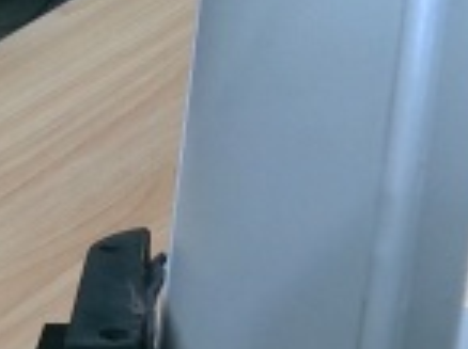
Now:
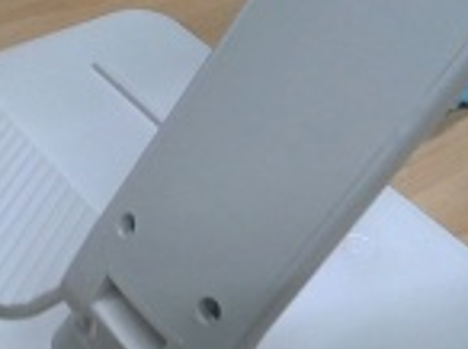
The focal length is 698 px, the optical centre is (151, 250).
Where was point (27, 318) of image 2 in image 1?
out of view
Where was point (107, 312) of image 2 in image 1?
out of view
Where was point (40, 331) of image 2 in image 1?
out of view
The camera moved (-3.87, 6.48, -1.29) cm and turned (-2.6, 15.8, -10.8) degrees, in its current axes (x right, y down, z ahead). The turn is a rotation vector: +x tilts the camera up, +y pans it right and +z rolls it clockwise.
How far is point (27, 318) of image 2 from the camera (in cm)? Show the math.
Same point in image 1: out of view, so can't triangulate
Depth by eye ≈ 16.3 cm
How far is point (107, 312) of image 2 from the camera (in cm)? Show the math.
Same point in image 1: out of view, so can't triangulate
Depth by eye ≈ 13.1 cm
